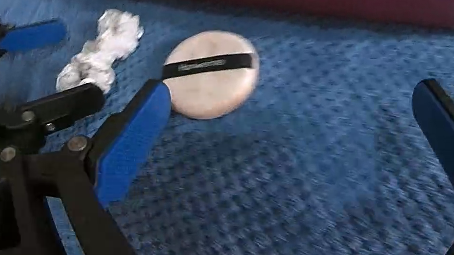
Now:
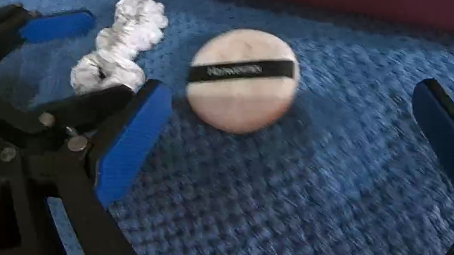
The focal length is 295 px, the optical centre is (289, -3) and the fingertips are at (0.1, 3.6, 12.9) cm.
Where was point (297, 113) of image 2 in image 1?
[258, 98]
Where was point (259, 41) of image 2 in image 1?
[223, 39]
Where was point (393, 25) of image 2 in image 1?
[344, 20]
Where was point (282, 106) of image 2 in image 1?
[243, 93]
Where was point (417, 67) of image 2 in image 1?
[366, 54]
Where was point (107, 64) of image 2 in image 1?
[83, 68]
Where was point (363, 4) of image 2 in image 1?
[313, 1]
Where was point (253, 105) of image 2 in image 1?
[218, 94]
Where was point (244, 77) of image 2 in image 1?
[210, 70]
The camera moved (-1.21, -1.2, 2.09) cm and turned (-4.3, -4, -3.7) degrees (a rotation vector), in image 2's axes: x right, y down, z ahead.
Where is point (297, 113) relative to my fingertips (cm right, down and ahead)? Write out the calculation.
In image 1: (258, 98)
Lens distortion: small
Corrected for the turn = (258, 98) rotated by (4.3, 4, 3.7) degrees = (274, 72)
Parallax in y = 72 - 113 = -41 px
Pixels from centre = 72 - (-3) = 75 px
Depth = (focal length * move down - pixels from centre * move ahead) / parallax = (295 * (-1.2) - 75 * 2.09) / (-41) = (-354 - 156.75) / (-41) = -510.75 / (-41) = 12.5 cm
Right of the camera ~ 0.4 cm
Down from the camera ~ 5.2 cm
From the fingertips = (right, down, depth) - fingertips = (0.4, 5.2, 12.5) - (0.1, 3.6, 12.9) = (0.3, 1.6, -0.4) cm
Would the fingertips close on that exact spot? maybe
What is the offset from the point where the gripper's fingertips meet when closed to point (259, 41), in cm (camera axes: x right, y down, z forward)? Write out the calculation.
In image 1: (223, 39)
Lens distortion: small
Corrected for the turn = (223, 39) rotated by (4.3, 4, 3.7) degrees = (243, 13)
Parallax in y = 13 - 41 = -28 px
Pixels from centre = 13 - (-3) = 16 px
Depth = (focal length * move down - pixels from centre * move ahead) / parallax = (295 * (-1.2) - 16 * 2.09) / (-28) = (-354 - 33.44) / (-28) = -387.44 / (-28) = 13.8 cm
Right of the camera = (x - centre x) * depth / focal length = (259 - 289) * 13.8 / 295 = -1.4 cm
Down from the camera = (y - centre y) * depth / focal length = (41 - (-3)) * 13.8 / 295 = 2.1 cm
From the fingertips = (right, down, depth) - fingertips = (-1.4, 2.1, 13.8) - (0.1, 3.6, 12.9) = (-1.5, -1.5, 0.9) cm
Would the fingertips close on that exact spot? maybe
